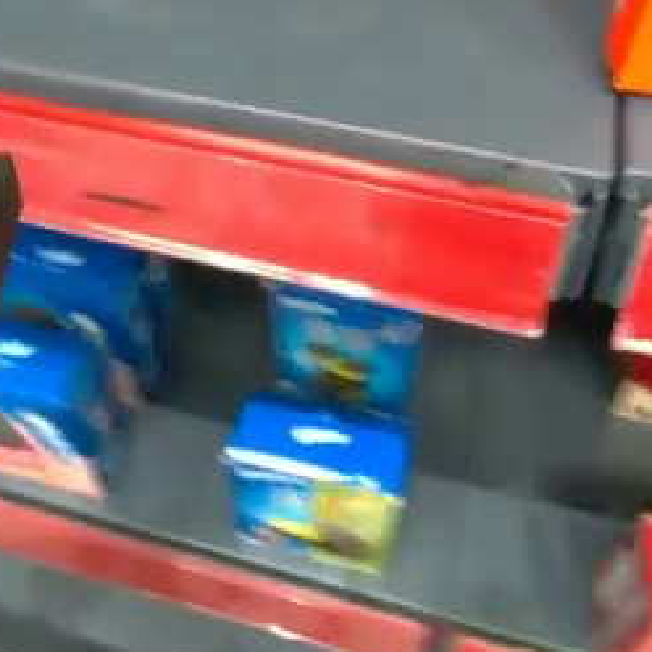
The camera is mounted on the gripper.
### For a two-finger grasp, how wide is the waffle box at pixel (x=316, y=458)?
~9.9 cm.

